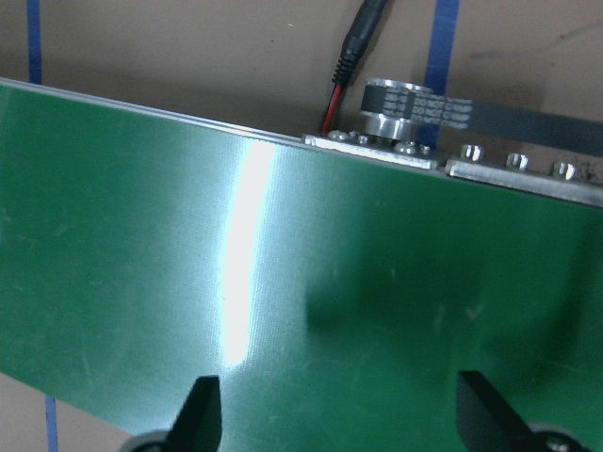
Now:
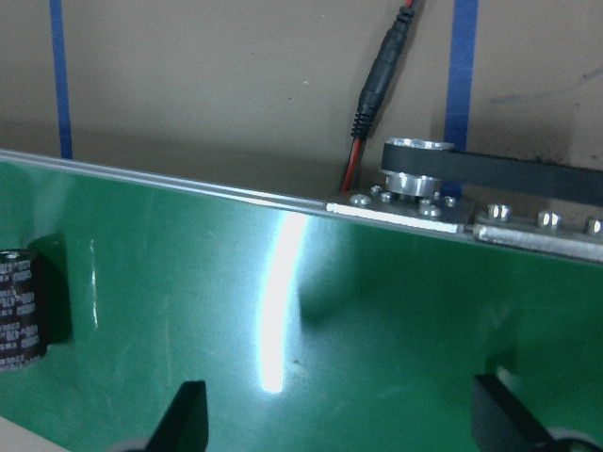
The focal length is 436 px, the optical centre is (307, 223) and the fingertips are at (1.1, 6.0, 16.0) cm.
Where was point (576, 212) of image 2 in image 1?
[543, 156]
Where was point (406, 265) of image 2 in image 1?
[379, 200]
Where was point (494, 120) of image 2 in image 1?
[472, 75]
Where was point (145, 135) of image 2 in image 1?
[119, 69]
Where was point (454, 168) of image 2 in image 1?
[431, 110]
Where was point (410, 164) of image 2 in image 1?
[389, 104]
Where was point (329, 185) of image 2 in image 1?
[308, 130]
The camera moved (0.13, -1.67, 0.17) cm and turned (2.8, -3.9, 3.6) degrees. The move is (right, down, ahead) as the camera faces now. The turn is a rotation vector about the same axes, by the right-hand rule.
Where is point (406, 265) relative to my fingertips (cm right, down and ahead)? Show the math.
In image 1: (379, 200)
Lens distortion: small
With the camera's turn undone = (379, 200) rotated by (-2.8, 3.9, -3.6) degrees = (409, 216)
Shift in y = 216 - 265 = -49 px
Pixels from centre = 216 - 223 = -7 px
Depth = (focal length * move down - pixels from centre * move ahead) / shift = (436 * (-1.67) - (-7) * 0.17) / (-49) = (-728.12 - (-1.19)) / (-49) = -726.93 / (-49) = 14.8 cm
Right of the camera = (x - centre x) * depth / focal length = (406 - 307) * 14.8 / 436 = 3.4 cm
Down from the camera = (y - centre y) * depth / focal length = (265 - 223) * 14.8 / 436 = 1.4 cm
From the fingertips = (right, down, depth) - fingertips = (3.4, 1.4, 14.8) - (1.1, 6.0, 16.0) = (2.3, -4.6, -1.2) cm
Between the fingers? no
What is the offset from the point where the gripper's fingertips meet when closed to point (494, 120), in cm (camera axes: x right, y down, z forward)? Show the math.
In image 1: (472, 75)
Lens distortion: small
With the camera's turn undone = (472, 75) rotated by (-2.8, 3.9, -3.6) degrees = (495, 84)
Shift in y = 84 - 120 = -36 px
Pixels from centre = 84 - 223 = -139 px
Depth = (focal length * move down - pixels from centre * move ahead) / shift = (436 * (-1.67) - (-139) * 0.17) / (-36) = (-728.12 - (-23.63)) / (-36) = -704.49 / (-36) = 19.6 cm
Right of the camera = (x - centre x) * depth / focal length = (494 - 307) * 19.6 / 436 = 8.4 cm
Down from the camera = (y - centre y) * depth / focal length = (120 - 223) * 19.6 / 436 = -4.6 cm
From the fingertips = (right, down, depth) - fingertips = (8.4, -4.6, 19.6) - (1.1, 6.0, 16.0) = (7.3, -10.6, 3.6) cm
Between the fingers? no
